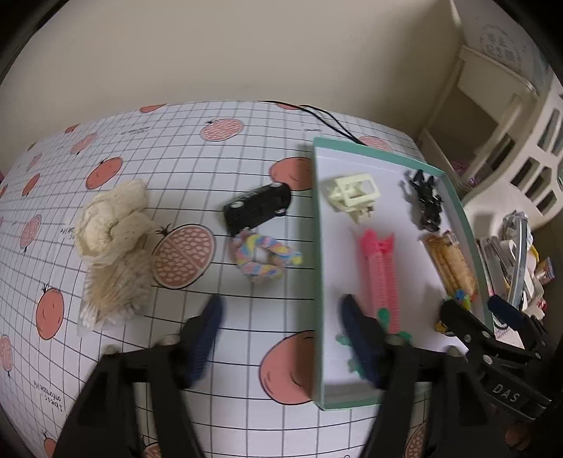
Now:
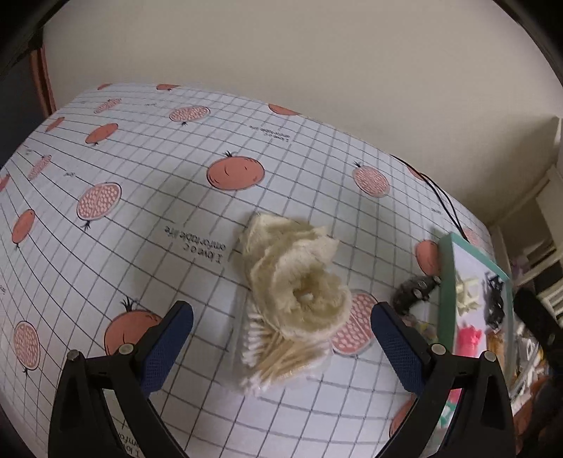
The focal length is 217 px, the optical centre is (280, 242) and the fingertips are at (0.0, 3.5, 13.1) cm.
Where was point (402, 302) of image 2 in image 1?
[231, 220]
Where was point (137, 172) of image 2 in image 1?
[49, 201]
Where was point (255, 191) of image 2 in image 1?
[113, 179]
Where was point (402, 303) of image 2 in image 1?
[233, 222]
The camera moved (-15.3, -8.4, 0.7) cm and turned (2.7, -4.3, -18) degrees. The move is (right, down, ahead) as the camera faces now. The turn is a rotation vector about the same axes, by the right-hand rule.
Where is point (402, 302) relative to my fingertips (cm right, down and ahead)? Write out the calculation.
In image 1: (231, 220)
Lens distortion: too large to triangulate
Estimated depth ≈ 19.0 cm
Right of the camera ≈ 12.4 cm
Down from the camera ≈ 6.0 cm
From the fingertips = (right, down, depth) - fingertips = (12.4, 6.0, 19.0) - (0.0, 3.5, 13.1) = (12.4, 2.5, 5.9) cm
Would closing now pinch that exact spot? no
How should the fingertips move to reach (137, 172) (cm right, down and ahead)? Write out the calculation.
In image 1: (49, 201)
Lens distortion: too large to triangulate
Estimated depth ≈ 22.5 cm
Right of the camera ≈ -18.5 cm
Down from the camera ≈ -9.1 cm
From the fingertips = (right, down, depth) - fingertips = (-18.5, -9.1, 22.5) - (0.0, 3.5, 13.1) = (-18.5, -12.6, 9.4) cm
Would closing now pinch that exact spot? no
